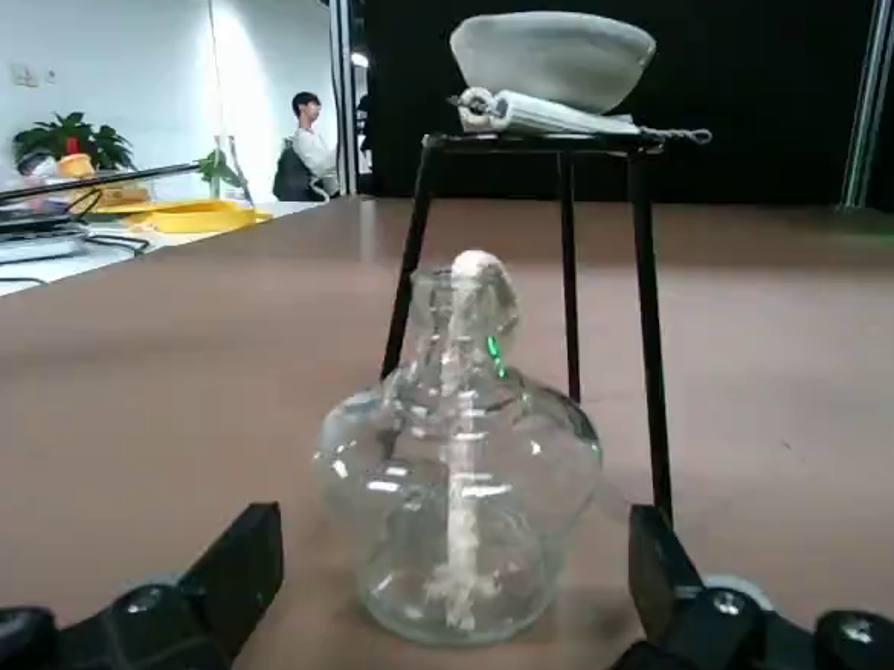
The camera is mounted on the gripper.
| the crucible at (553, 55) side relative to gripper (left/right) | Right |
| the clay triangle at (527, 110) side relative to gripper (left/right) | Right |
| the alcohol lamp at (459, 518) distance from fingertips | 2.0 centimeters |
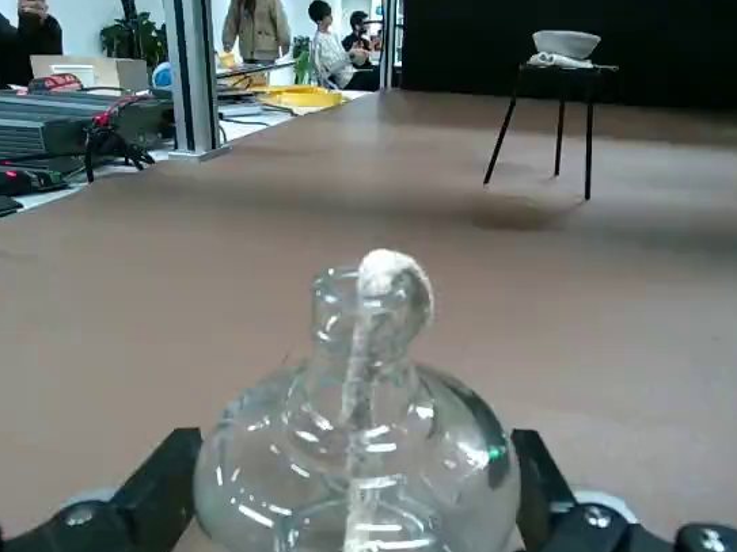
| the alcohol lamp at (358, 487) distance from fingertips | 5.2 centimeters |
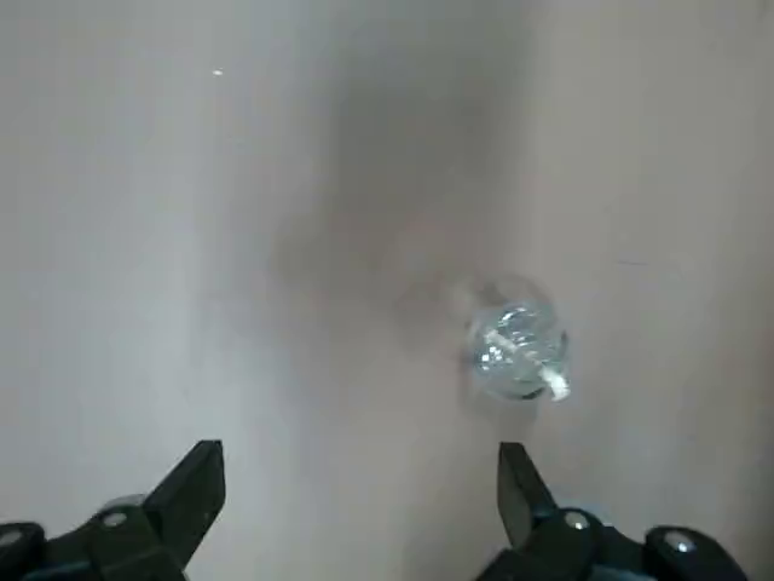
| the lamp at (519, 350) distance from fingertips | 24.9 centimeters |
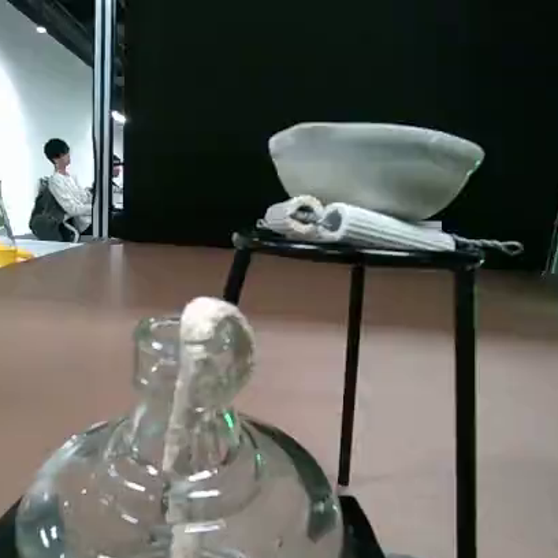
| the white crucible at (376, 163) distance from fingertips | 11.0 centimeters |
